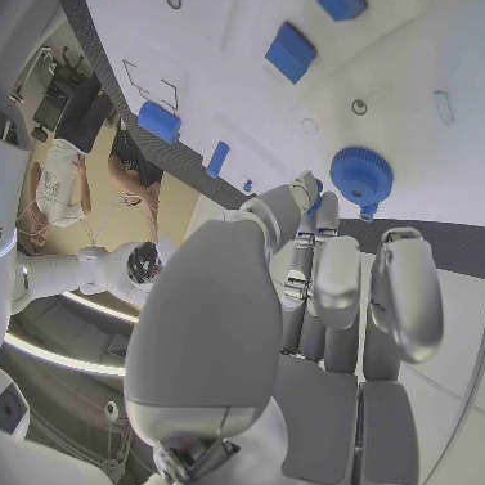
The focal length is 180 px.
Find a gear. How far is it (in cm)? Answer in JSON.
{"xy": [362, 178], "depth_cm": 12.8}
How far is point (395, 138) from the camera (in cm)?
9.5
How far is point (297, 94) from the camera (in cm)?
10.6
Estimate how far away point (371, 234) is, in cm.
24.8
